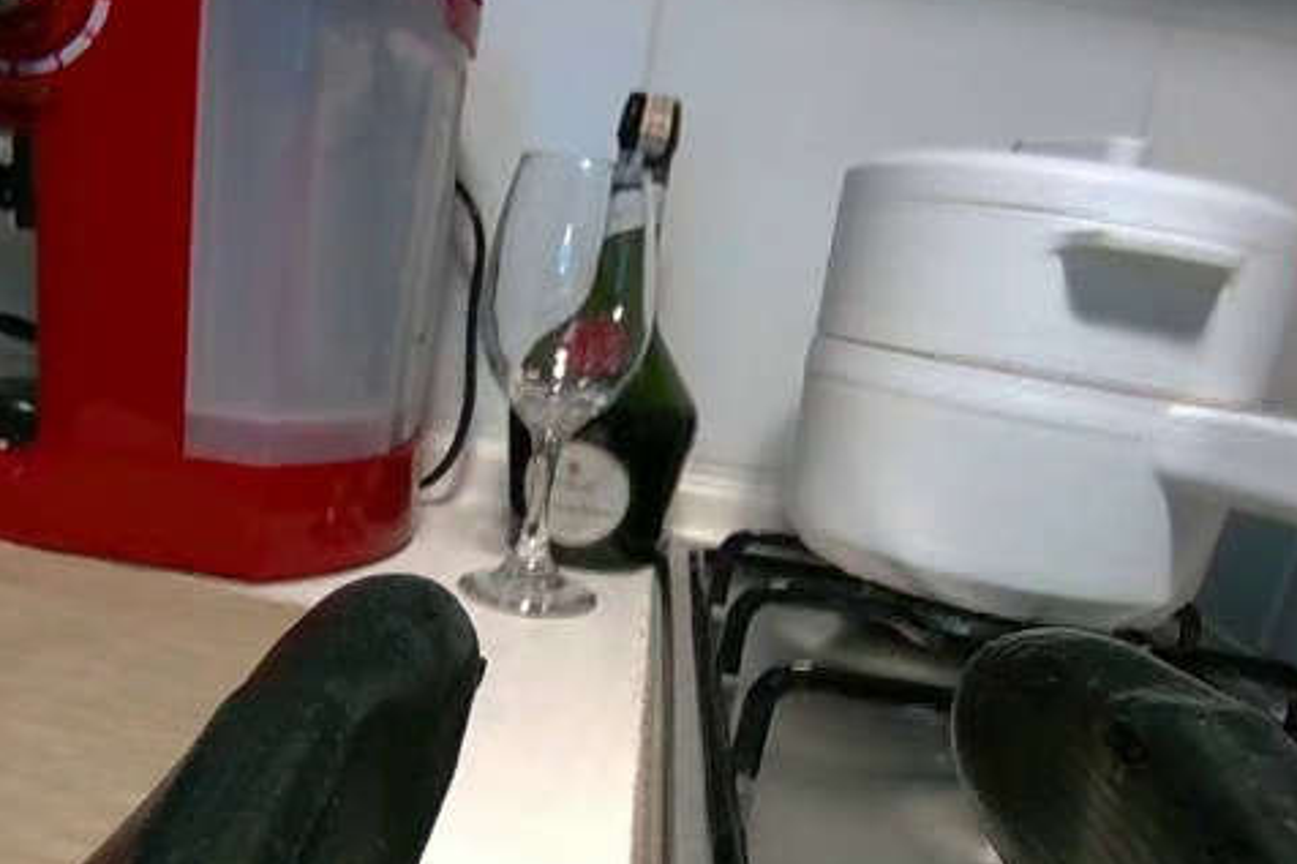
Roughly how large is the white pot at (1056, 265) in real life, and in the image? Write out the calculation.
True span ≈ 17.6 cm
Edge pixels: (838, 227), (1287, 306)
Span in pixels = √((1287 − 838)² + (306 − 227)²) = 456 px
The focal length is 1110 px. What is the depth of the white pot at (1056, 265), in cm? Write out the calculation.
Depth = focal length × true span / span in pixels = 1110 × 17.6 / 456 = 42.8 cm
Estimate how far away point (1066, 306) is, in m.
0.407
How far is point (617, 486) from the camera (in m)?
0.565
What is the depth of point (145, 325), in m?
0.452
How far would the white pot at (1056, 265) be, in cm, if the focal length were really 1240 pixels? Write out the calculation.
Depth = focal length × true span / span in pixels = 1240 × 17.6 / 456 = 47.9 cm
